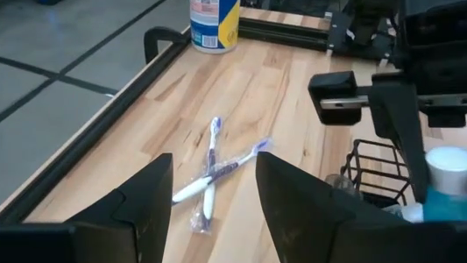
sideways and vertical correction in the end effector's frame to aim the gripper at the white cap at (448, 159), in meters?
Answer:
The in-plane displacement from the gripper axis to the white cap at (448, 159) amounts to 0.147 m to the right and 0.030 m down.
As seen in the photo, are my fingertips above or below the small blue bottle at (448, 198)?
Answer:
The fingertips appear above the small blue bottle at (448, 198) in the photo.
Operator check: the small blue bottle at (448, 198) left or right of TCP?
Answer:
Right, no doubt.
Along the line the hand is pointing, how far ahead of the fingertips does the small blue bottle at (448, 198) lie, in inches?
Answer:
1.8 in or so.
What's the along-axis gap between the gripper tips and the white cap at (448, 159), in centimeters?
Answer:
5.7 cm forward.
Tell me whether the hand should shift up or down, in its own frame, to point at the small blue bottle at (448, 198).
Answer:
In the end effector's frame, the vertical direction toward the small blue bottle at (448, 198) is down.
